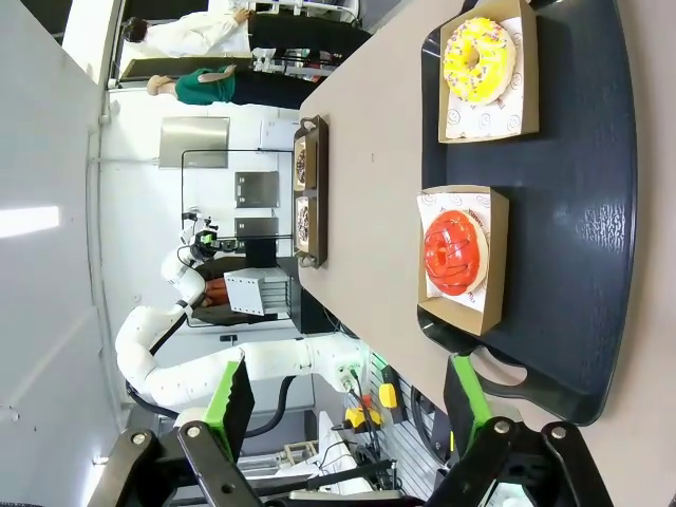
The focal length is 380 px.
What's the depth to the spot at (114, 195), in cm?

379.7 centimeters

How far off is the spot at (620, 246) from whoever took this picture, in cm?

23.7 centimeters

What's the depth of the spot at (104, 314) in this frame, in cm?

382.9 centimeters

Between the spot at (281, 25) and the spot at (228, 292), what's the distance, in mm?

1685 millimeters

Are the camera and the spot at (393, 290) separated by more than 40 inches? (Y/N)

N

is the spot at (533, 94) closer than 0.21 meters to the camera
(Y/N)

N

